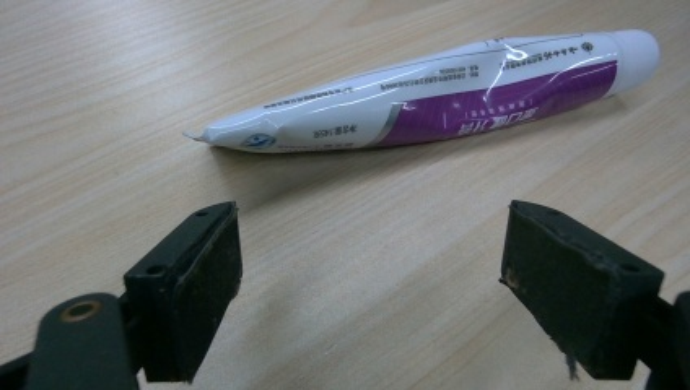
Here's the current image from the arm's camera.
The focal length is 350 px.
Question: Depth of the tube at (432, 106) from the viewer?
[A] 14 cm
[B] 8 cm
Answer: [A]

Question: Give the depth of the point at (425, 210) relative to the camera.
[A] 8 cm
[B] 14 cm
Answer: [B]

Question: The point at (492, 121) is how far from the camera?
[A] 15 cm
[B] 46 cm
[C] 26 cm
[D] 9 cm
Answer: [A]

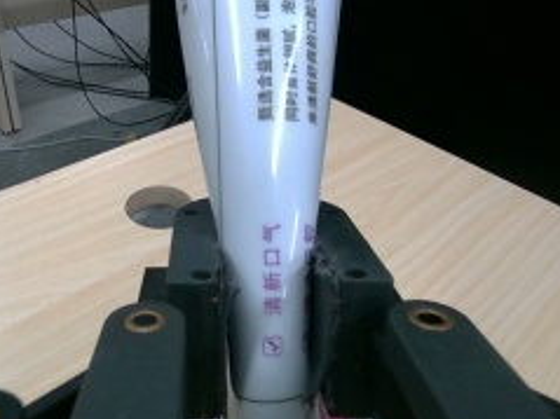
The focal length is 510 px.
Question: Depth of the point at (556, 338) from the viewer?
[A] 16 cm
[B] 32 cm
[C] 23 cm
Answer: [B]

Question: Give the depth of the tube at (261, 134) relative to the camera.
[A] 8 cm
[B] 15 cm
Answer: [A]

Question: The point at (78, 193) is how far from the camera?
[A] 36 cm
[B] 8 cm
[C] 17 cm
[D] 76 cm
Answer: [A]

